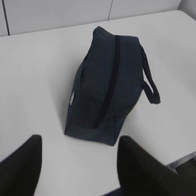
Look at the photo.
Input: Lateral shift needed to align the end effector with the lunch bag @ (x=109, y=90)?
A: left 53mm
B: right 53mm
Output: B
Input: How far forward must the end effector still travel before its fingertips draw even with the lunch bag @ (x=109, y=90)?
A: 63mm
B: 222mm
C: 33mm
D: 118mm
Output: B
